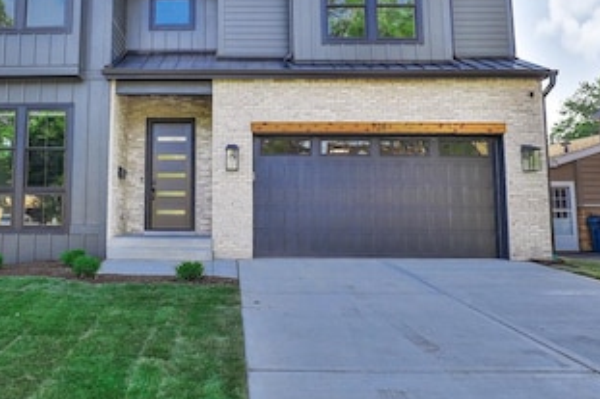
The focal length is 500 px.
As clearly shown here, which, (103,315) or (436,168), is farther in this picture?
(436,168)

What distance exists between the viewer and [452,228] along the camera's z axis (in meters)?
10.1

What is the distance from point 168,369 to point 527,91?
8946mm

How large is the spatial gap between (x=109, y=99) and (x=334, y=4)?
5.12 m

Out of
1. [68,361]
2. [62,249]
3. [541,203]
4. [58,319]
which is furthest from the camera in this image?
[541,203]

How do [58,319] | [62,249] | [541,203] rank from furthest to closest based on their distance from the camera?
1. [541,203]
2. [62,249]
3. [58,319]

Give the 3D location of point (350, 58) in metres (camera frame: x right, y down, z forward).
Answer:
(0.96, -2.92, 10.44)

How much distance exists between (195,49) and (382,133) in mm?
4405

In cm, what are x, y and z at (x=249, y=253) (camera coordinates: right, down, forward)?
(-98, 98, 923)

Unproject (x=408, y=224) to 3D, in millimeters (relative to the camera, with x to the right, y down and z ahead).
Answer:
(1915, 434, 9929)

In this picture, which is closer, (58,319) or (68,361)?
(68,361)

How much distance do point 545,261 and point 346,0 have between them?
6293mm

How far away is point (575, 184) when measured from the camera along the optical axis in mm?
16402

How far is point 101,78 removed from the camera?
8981 millimetres

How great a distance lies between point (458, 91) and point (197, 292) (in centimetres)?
649

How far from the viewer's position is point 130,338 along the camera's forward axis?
459 centimetres

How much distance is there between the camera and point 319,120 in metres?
9.60

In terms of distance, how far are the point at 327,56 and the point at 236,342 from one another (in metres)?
7.23

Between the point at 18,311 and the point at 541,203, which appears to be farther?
the point at 541,203

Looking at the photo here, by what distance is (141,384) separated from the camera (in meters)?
3.57

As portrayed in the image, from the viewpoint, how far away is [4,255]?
8.55m

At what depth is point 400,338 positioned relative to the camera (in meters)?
5.17

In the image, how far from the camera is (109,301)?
5921mm
